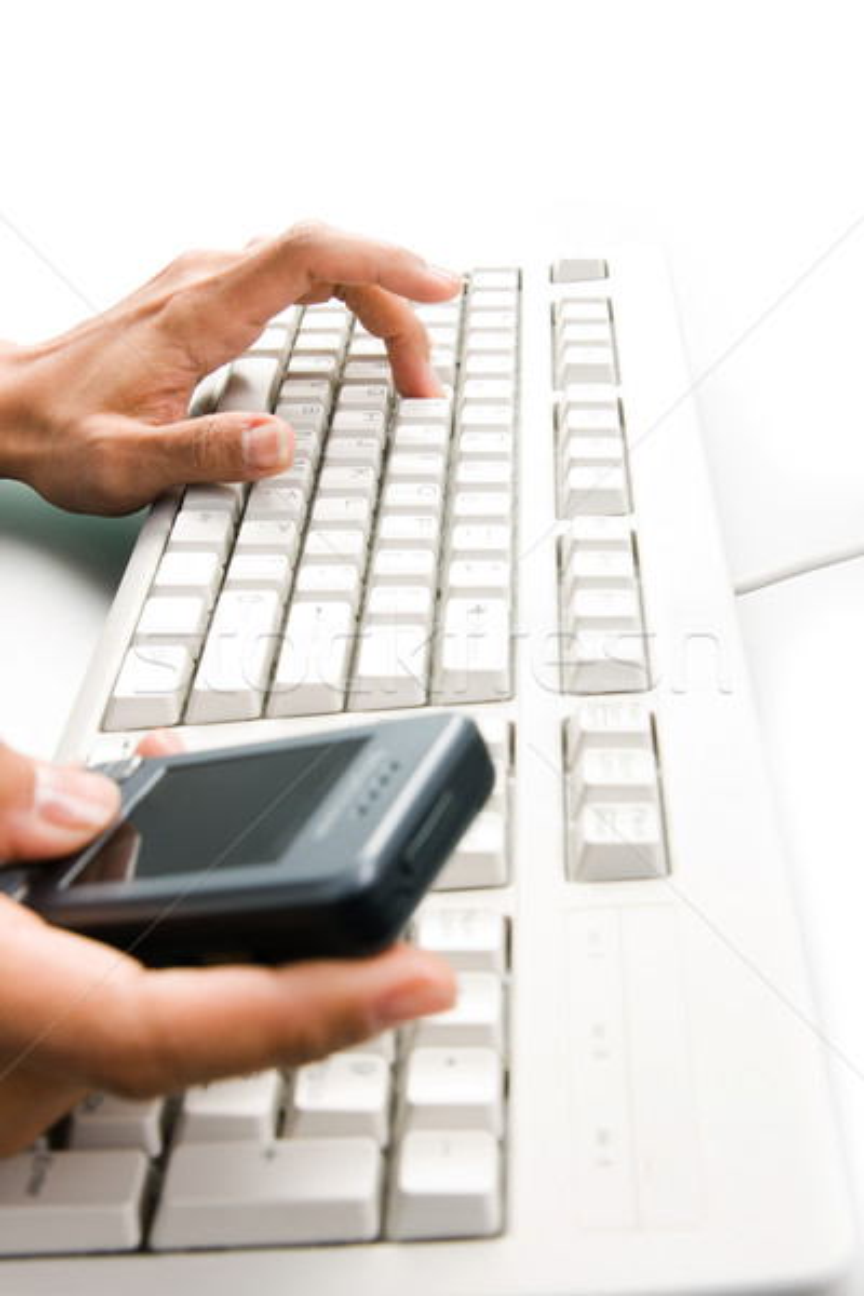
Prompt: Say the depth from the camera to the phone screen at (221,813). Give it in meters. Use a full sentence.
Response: The phone screen at (221,813) is at a depth of 0.327 meters.

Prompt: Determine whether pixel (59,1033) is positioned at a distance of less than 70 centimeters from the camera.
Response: Yes

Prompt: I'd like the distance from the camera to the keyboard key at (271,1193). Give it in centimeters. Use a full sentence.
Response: In camera coordinates, the keyboard key at (271,1193) has a depth of 30.5 centimeters.

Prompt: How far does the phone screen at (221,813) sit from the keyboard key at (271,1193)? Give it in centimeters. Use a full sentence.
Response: Measured point to point, the keyboard key at (271,1193) and the phone screen at (221,813) are 6.1 centimeters apart.

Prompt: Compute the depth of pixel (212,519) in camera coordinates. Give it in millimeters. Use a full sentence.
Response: The camera sees pixel (212,519) at a depth of 444 millimeters.

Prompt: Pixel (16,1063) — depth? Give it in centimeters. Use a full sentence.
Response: The range from the camera to pixel (16,1063) is 30.9 centimeters.

